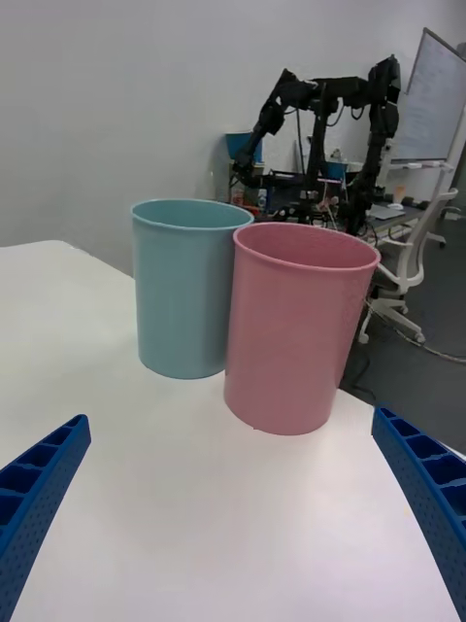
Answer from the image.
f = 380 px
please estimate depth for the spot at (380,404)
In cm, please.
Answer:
179.9 centimetres
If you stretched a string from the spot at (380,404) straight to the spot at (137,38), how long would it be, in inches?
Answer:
73.9 inches
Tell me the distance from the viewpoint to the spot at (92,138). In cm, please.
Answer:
149.3 centimetres
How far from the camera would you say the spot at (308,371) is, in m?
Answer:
0.420 metres
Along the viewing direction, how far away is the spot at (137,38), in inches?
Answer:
58.0 inches
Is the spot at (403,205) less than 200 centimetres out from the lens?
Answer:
no
